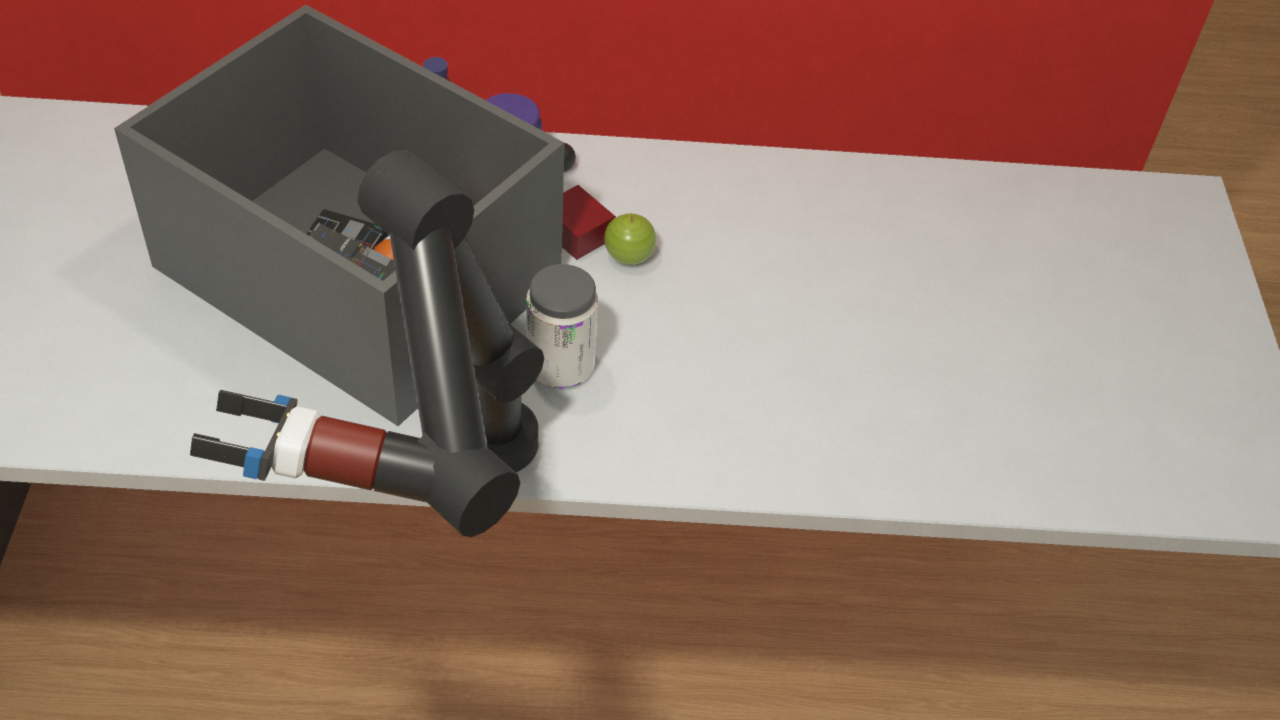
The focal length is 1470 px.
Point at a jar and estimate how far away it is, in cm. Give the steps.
Pixel: (563, 323)
Edge pixels: (562, 264), (562, 387)
Span in the image = 387 - 264 = 123 px
True span ≈ 14.6 cm
Depth = focal length * true span / span in the image = 1470 * 14.6 / 123 = 174.5 cm
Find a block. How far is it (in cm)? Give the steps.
Pixel: (583, 222)
Edge pixels: (562, 243), (597, 201)
Span in the image = sqrt((597 - 562)^2 + (243 - 201)^2) = 55 px
True span ≈ 7.1 cm
Depth = focal length * true span / span in the image = 1470 * 7.1 / 55 = 189.8 cm
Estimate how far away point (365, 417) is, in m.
1.666
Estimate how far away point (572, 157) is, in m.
1.931
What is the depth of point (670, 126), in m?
2.328
